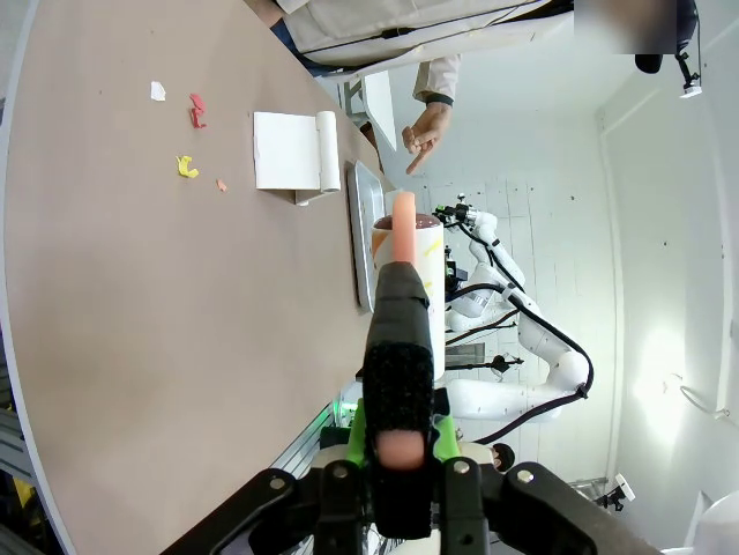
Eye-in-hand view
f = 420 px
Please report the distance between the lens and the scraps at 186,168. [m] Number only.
0.36

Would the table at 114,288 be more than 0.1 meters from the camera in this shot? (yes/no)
yes

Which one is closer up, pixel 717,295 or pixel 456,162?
pixel 717,295

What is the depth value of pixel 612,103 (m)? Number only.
3.24

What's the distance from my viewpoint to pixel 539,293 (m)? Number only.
3.94

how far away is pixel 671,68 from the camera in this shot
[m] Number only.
2.12

